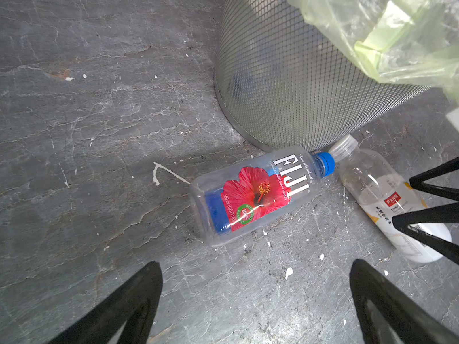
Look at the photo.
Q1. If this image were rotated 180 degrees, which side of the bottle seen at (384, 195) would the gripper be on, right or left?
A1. right

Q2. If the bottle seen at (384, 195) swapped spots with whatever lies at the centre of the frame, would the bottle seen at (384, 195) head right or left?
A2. left

